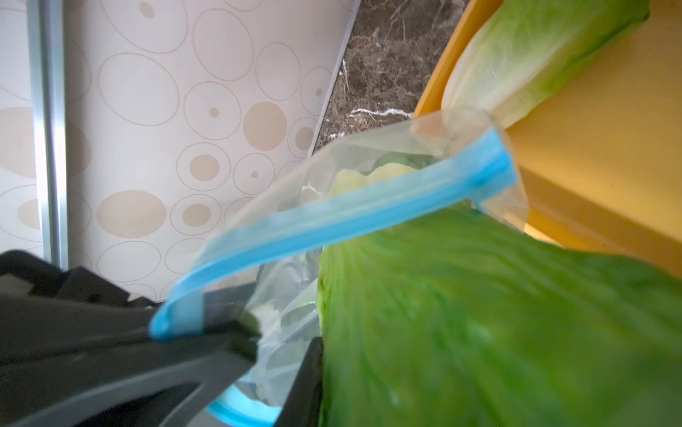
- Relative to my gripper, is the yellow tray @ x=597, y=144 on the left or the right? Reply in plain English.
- With respect to the fingers, the yellow tray @ x=597, y=144 is located on the right.
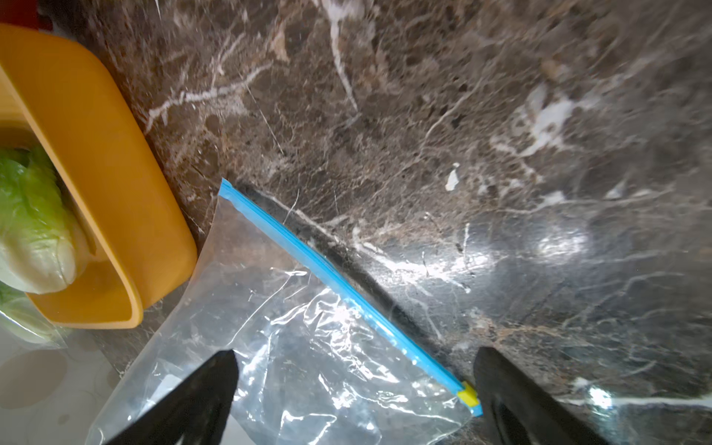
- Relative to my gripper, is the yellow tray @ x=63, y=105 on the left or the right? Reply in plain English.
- With respect to the fingers, the yellow tray @ x=63, y=105 is located on the left.
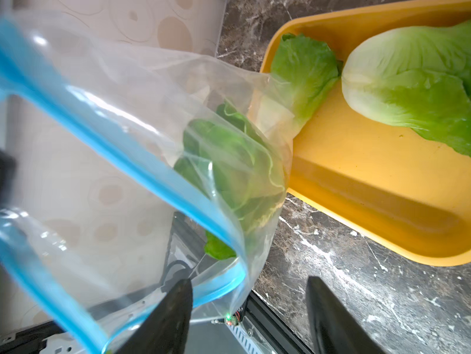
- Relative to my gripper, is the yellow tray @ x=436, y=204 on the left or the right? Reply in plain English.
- With respect to the fingers, the yellow tray @ x=436, y=204 is located on the right.
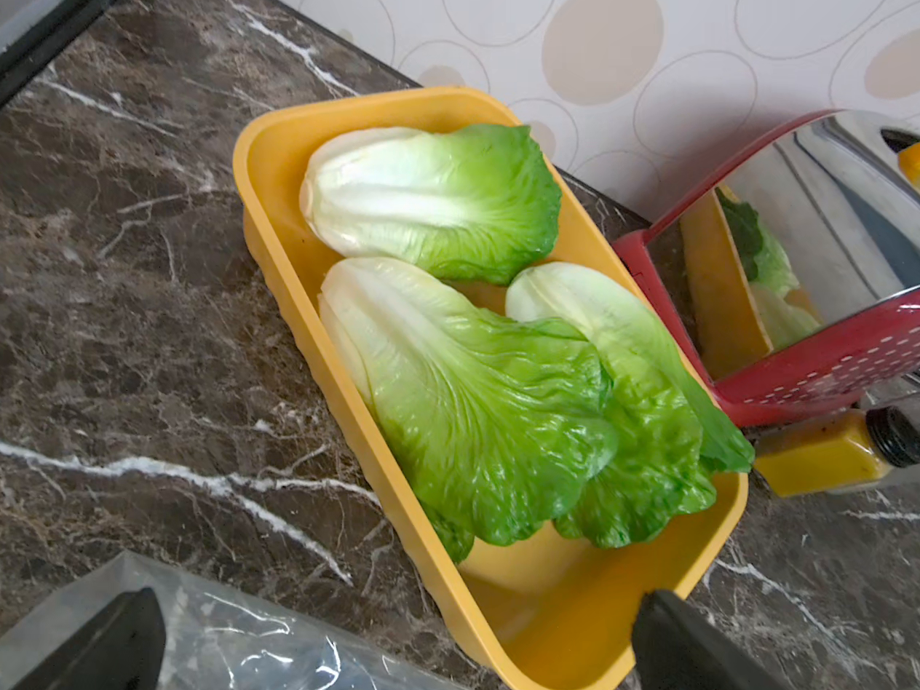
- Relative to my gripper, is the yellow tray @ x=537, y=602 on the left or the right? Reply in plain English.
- With respect to the fingers, the yellow tray @ x=537, y=602 is located on the right.
